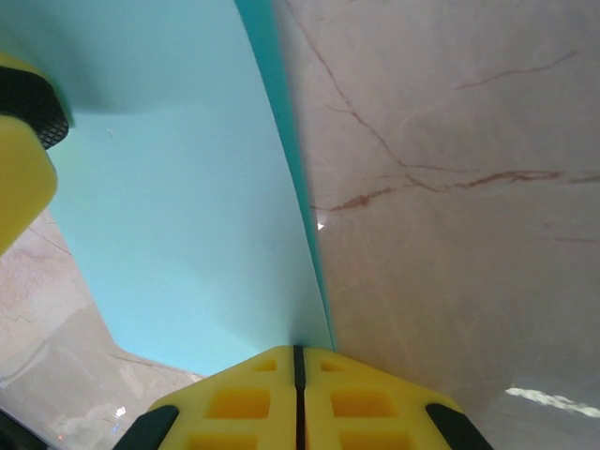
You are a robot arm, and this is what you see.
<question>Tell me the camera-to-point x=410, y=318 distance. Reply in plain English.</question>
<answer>Point x=410, y=318 lies at roughly 0.071 meters from the camera.</answer>
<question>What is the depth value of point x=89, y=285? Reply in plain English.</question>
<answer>The distance between the lens and point x=89, y=285 is 0.132 meters.</answer>
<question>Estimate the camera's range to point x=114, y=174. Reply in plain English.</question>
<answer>The distance from the camera to point x=114, y=174 is 0.094 meters.</answer>
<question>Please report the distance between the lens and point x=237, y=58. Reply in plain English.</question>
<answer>Point x=237, y=58 lies at roughly 0.063 meters from the camera.</answer>
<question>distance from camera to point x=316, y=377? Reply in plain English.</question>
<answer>From where the picture was taken, point x=316, y=377 is about 0.072 meters away.</answer>
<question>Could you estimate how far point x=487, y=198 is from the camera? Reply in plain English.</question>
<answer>Point x=487, y=198 lies at roughly 0.054 meters from the camera.</answer>
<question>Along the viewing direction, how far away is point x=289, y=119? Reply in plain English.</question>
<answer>The z-distance from the camera to point x=289, y=119 is 0.064 meters.</answer>
